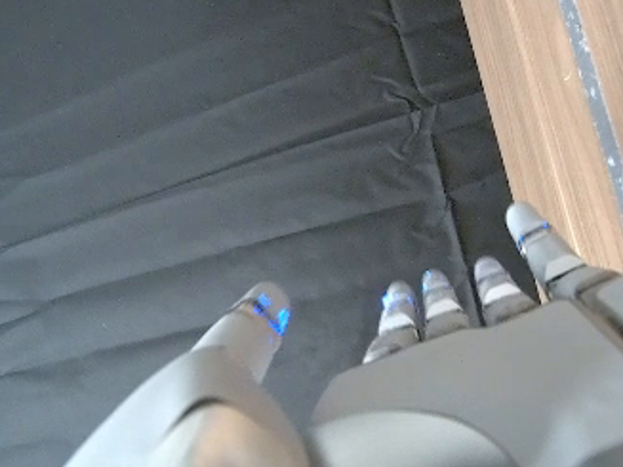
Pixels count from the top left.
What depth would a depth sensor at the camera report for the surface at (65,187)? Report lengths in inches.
25.9
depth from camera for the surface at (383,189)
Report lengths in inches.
21.1
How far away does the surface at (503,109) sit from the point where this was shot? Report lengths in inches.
16.1
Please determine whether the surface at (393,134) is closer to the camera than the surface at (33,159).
yes
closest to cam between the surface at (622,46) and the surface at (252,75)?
surface at (622,46)
